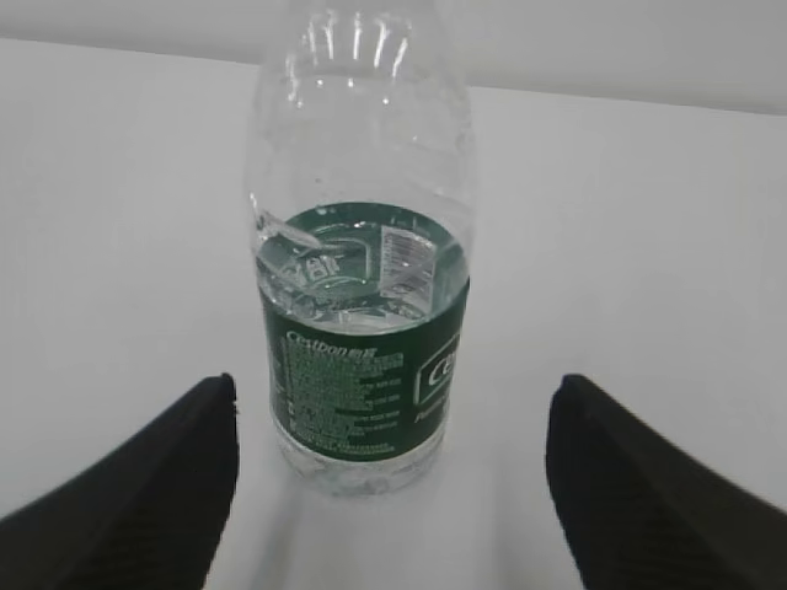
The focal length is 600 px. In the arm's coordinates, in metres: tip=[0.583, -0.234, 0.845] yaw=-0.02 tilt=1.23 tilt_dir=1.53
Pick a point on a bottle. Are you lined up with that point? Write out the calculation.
Bottle: pixel (362, 162)
Where the gripper would land, going straight down: (373, 573)
Gap right in the image ≈ -0.007 m
Gap up in the image ≈ 0.241 m
Image right, in the arm's axes = (cos(yaw), sin(yaw)) = (cos(-0.02), sin(-0.02)) = (1.000, -0.020)
Image up, in the arm's axes = (-sin(yaw), cos(yaw)) = (0.020, 1.000)
Move = gap right · image right + gap up · image up = -0.007 · (1.000, -0.020) + 0.241 · (0.020, 1.000) = (-0.002, 0.241) m
Target = tip + move = (0.583, -0.234) + (-0.002, 0.241) = (0.581, 0.007) m
Distance to move = √((-0.002)² + 0.241²) = 0.241 m
Lined up (within 0.02 m)? 0.241 ≥ 0.02, so no
